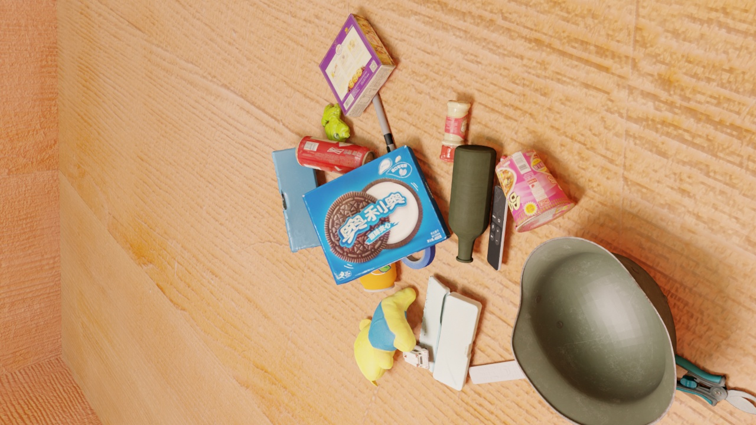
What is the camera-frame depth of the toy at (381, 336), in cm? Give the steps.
Opposite edges: (416, 296), (354, 359)
Physical span across the view ≈ 18.5 cm
Span in the image = sqrt((416 - 354)^2 + (359 - 296)^2) = 88 px
Focal length ≈ 540 px
Depth = focal length * physical span / span in the image = 540 * 18.5 / 88 = 113.5 cm
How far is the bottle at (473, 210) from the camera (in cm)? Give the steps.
Opposite edges: (476, 145), (464, 263)
Physical span across the view ≈ 20.9 cm
Span in the image = sqrt((476 - 464)^2 + (263 - 145)^2) = 119 px
Depth = focal length * physical span / span in the image = 540 * 20.9 / 119 = 94.8 cm
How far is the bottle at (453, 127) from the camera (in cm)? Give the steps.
Opposite edges: (459, 101), (451, 162)
Physical span across the view ≈ 11.0 cm
Span in the image = sqrt((459 - 451)^2 + (162 - 101)^2) = 62 px
Depth = focal length * physical span / span in the image = 540 * 11.0 / 62 = 95.8 cm
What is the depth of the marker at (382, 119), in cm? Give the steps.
Opposite edges: (375, 95), (392, 150)
Physical span across the view ≈ 11.7 cm
Span in the image = sqrt((392 - 375)^2 + (150 - 95)^2) = 58 px
Depth = focal length * physical span / span in the image = 540 * 11.7 / 58 = 108.9 cm
